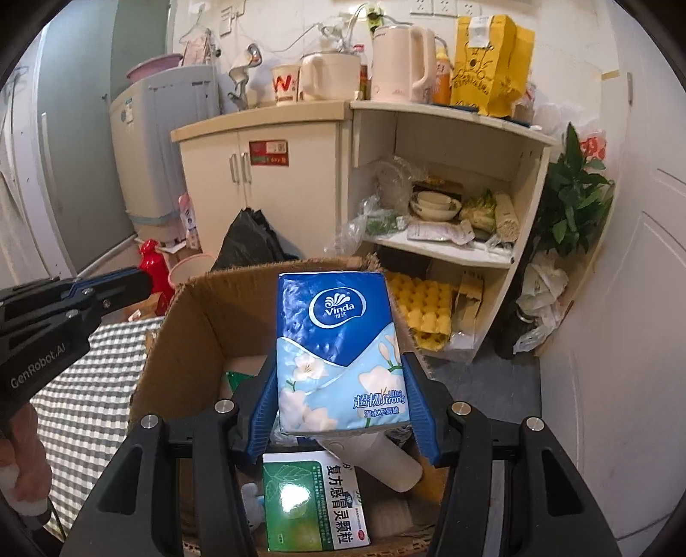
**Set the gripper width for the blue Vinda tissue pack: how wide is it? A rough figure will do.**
~2 inches

